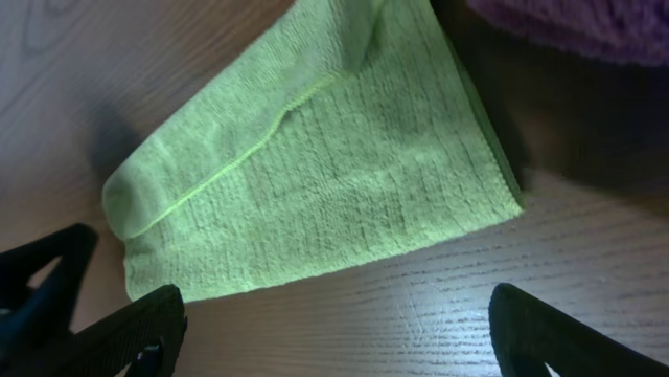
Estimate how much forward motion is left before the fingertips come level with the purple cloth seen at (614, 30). Ignoring sideways offset, the purple cloth is ahead of the fingertips along the approach axis by 51 millimeters.
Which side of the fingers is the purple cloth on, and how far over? The lateral move that lines the hand up with the purple cloth is 93 millimeters to the right.
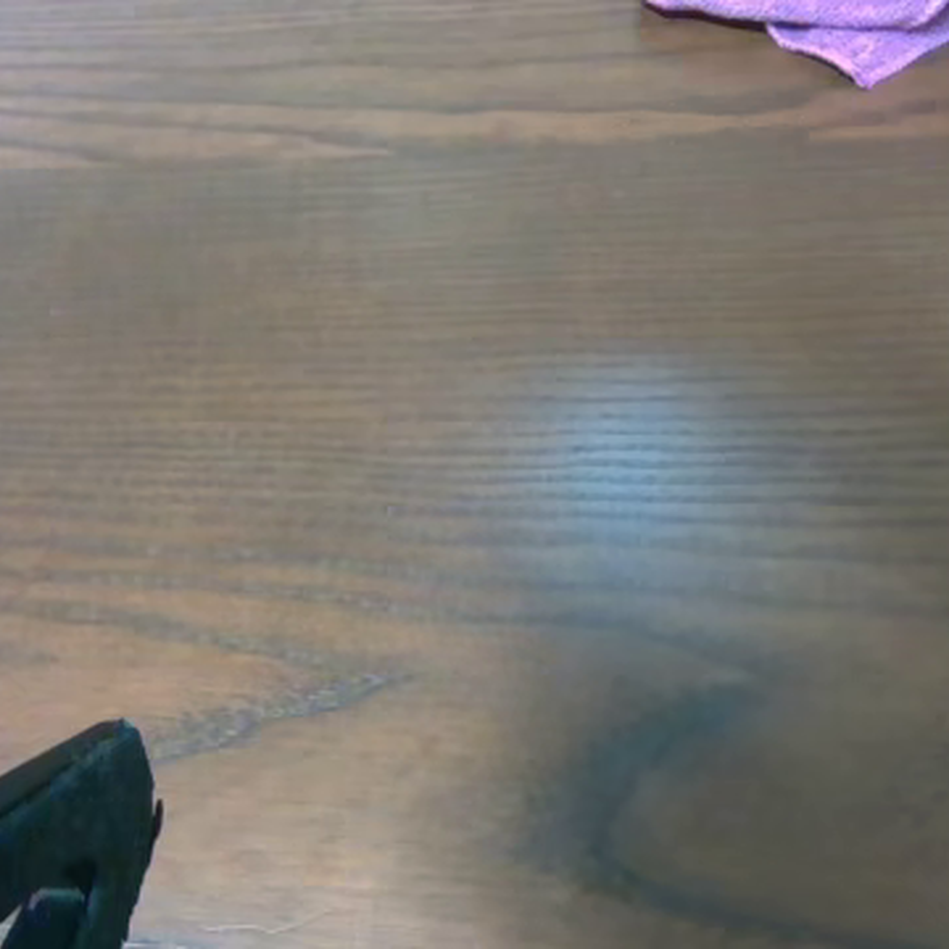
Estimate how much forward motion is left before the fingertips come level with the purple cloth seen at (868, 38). Ignoring sideways offset, the purple cloth is ahead of the fingertips along the approach axis by 252 millimeters.
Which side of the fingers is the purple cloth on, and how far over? The lateral move that lines the hand up with the purple cloth is 107 millimeters to the right.
